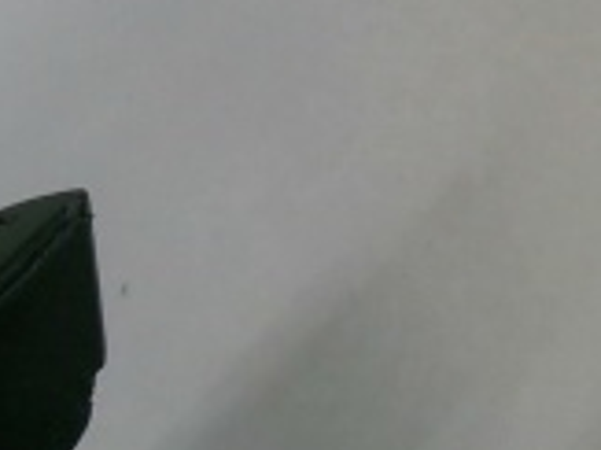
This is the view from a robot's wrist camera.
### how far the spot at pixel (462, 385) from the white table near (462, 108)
6.1 cm

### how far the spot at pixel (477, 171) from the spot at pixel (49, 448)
10.8 cm

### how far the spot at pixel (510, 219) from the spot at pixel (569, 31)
5.2 cm

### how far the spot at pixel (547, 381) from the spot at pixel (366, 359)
3.4 cm

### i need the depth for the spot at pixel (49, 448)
8.6 cm

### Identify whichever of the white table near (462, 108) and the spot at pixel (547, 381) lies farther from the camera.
The white table near (462, 108)

